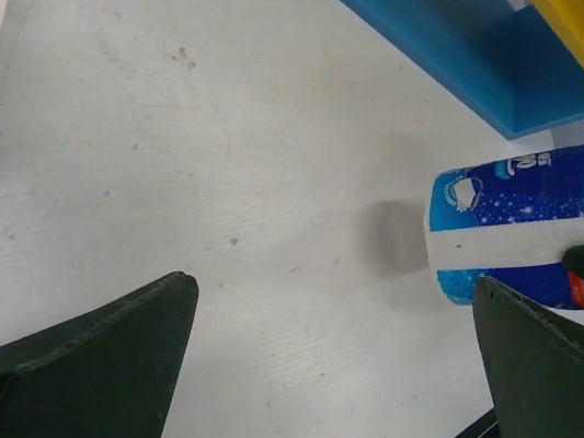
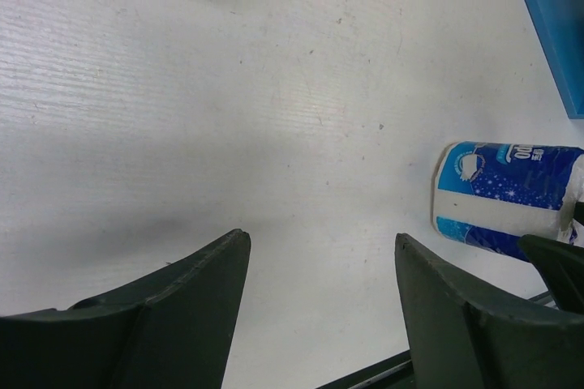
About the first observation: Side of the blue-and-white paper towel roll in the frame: right.
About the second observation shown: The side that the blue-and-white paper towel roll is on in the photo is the right.
